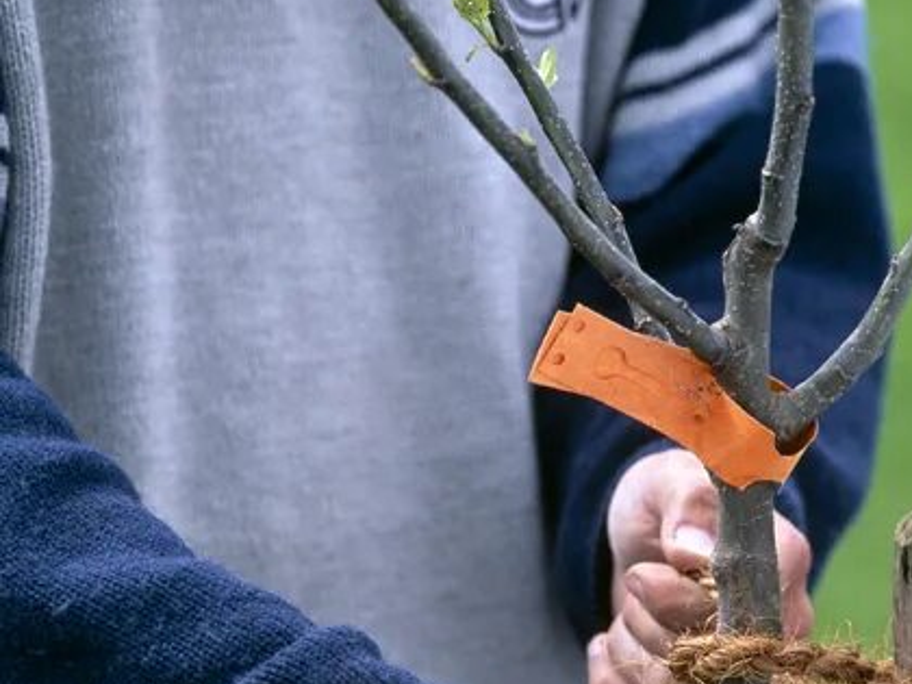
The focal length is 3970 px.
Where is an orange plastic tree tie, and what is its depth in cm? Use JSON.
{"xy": [661, 394], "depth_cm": 129.4}
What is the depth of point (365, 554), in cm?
155.2
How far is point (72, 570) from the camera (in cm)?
129.6
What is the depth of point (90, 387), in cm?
148.1
